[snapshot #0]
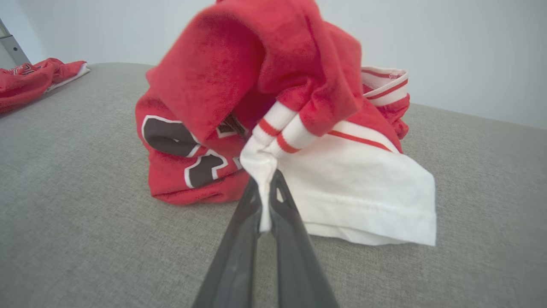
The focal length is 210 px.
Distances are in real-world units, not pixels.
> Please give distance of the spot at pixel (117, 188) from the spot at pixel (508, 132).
42.7 cm
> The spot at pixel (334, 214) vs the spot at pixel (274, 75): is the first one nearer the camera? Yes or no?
No
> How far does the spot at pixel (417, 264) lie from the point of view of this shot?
12.5 cm
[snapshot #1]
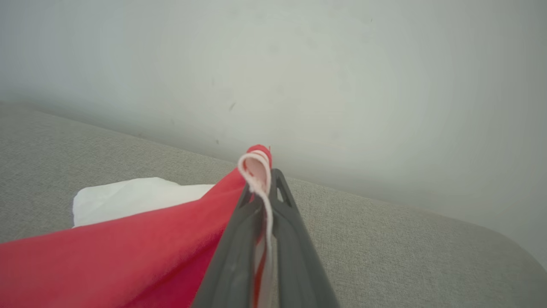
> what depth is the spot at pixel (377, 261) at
20.1 cm
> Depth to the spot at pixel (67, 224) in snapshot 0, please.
14.8 cm
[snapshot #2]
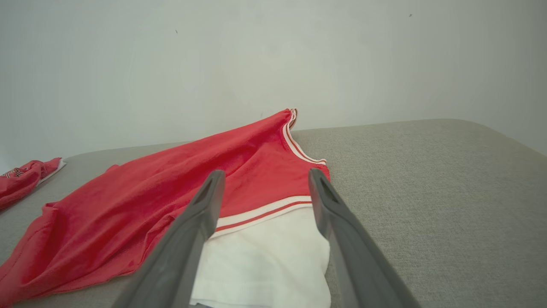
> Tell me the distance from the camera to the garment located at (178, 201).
25.0 cm
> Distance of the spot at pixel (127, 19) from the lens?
53.2 cm
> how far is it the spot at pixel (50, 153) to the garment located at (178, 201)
92.9 cm
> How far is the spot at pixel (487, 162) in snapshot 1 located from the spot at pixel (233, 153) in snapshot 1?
43.1 cm
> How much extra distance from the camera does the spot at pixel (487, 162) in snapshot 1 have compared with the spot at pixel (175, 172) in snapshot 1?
6.6 cm
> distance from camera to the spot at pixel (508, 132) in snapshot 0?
24.2 cm
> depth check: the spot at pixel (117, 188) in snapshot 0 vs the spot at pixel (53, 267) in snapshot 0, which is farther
The spot at pixel (117, 188) in snapshot 0
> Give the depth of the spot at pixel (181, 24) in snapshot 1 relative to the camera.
27.9 cm
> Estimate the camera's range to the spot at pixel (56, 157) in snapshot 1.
23.9 cm
